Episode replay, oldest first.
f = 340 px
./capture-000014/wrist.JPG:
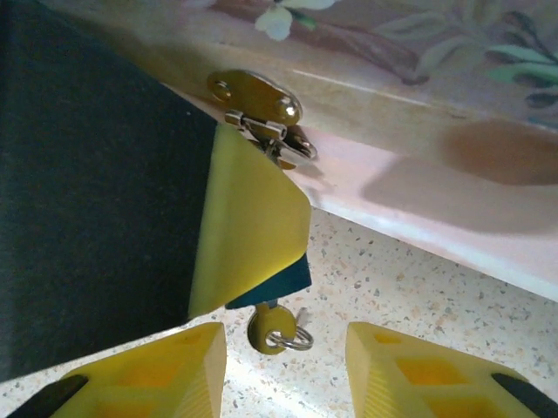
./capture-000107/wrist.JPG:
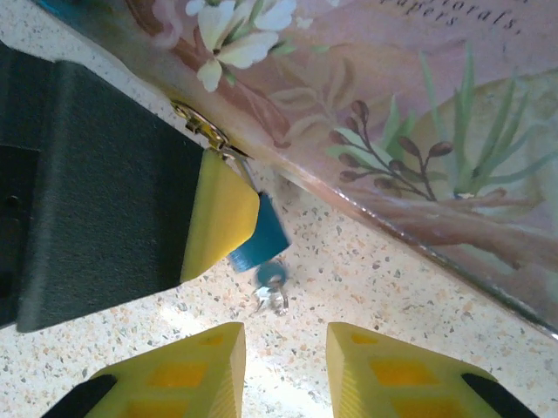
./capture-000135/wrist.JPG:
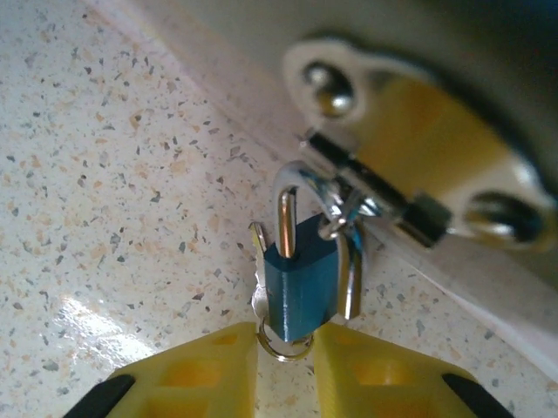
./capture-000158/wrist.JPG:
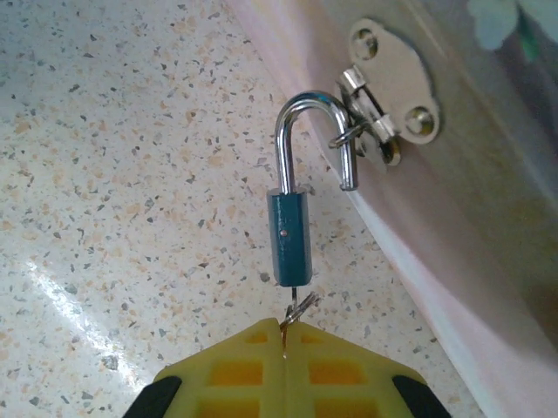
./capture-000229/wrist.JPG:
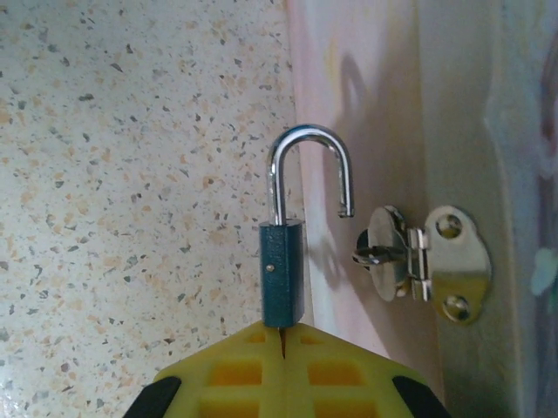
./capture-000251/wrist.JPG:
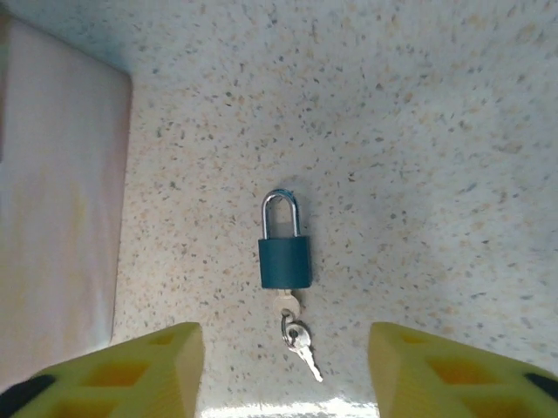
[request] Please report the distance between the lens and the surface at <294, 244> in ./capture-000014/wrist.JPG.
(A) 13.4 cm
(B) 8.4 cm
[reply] (B)
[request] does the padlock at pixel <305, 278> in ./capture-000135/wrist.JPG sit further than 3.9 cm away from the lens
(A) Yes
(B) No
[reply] (A)
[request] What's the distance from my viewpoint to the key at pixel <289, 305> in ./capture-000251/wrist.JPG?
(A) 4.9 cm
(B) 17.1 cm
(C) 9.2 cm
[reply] (B)
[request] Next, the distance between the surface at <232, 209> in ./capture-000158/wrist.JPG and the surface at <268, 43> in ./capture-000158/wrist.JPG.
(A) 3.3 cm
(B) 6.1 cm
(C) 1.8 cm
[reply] (B)
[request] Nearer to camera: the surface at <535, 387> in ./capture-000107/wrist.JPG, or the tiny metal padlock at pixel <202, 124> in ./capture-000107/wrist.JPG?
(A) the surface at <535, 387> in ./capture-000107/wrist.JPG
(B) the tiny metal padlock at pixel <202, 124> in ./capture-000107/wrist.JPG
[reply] (B)
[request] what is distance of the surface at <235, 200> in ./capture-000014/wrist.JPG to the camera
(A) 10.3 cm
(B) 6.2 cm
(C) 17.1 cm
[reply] (B)
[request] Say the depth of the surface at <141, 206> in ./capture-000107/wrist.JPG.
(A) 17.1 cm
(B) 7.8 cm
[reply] (B)
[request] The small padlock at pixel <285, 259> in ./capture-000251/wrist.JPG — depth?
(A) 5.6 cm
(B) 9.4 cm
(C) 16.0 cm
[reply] (C)
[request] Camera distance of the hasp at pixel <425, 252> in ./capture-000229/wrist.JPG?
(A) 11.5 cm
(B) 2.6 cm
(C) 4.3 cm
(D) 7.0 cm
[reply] (D)
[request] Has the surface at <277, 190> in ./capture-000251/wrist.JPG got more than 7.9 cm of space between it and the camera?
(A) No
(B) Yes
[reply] (B)
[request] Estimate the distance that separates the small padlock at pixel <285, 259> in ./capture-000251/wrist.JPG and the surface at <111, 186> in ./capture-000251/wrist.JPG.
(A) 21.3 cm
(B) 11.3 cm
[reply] (B)
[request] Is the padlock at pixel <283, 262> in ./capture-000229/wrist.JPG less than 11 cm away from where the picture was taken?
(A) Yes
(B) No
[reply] (A)
